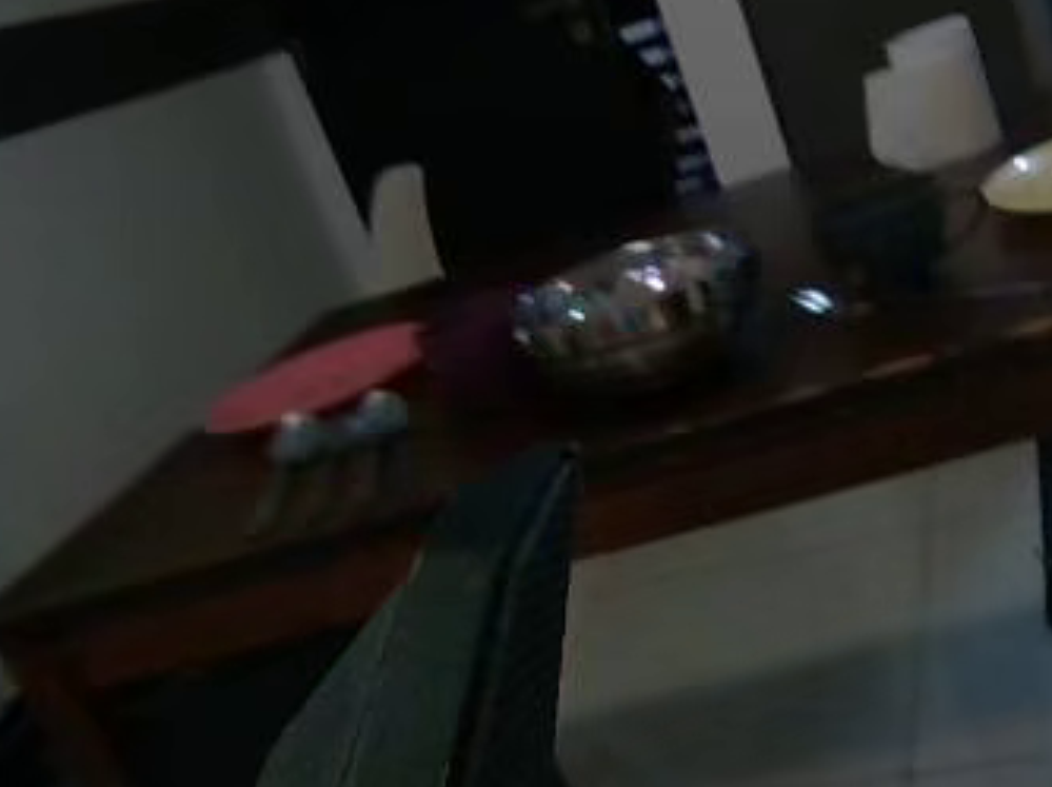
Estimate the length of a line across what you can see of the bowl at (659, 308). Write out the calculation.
Actual span ~ 14.7 cm
Edges: (536, 361), (757, 267)
Span in pixels = sqrt((757 - 536)**2 + (361 - 267)**2) = 240 px
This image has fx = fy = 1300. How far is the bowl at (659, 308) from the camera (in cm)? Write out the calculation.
Depth = focal length * actual span / span in pixels = 1300 * 14.7 / 240 = 79.6 cm
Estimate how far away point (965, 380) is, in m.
0.677
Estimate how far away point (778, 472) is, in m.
0.712
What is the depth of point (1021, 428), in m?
0.688
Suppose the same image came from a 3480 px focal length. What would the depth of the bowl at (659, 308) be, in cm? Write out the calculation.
Depth = focal length * actual span / span in pixels = 3480 * 14.7 / 240 = 213.2 cm
